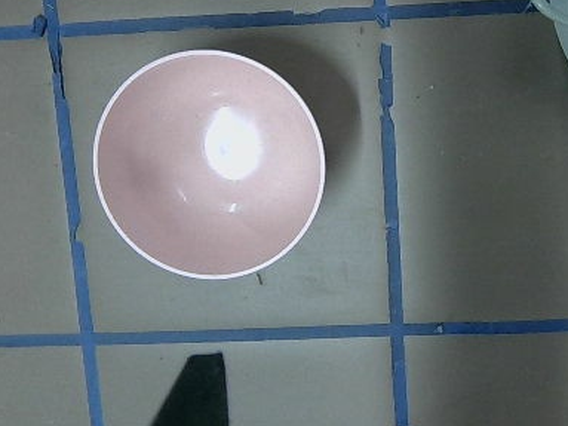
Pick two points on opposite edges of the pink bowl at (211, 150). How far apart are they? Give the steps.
Physical size ≈ 14.7 cm
Edges: (209, 51), (209, 278)
Apparent size = 278 − 51 = 227 px
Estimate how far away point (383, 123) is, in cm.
50.2
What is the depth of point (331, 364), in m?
0.530
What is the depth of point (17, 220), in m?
0.524
